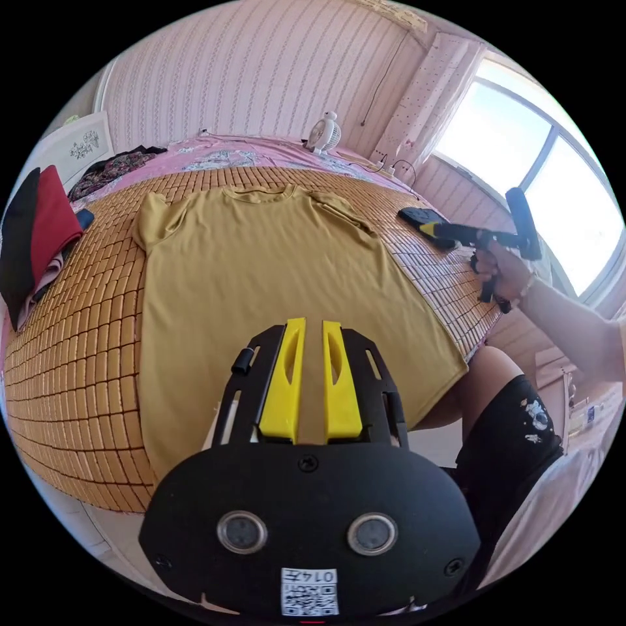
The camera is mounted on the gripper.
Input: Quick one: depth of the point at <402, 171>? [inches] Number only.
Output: 49.6
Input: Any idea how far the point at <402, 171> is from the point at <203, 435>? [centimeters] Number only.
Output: 206.5
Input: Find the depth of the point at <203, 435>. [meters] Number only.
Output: 0.137
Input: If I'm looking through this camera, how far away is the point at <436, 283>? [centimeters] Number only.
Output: 39.4
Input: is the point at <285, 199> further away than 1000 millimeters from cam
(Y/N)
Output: N
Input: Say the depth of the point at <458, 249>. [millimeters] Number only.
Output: 624
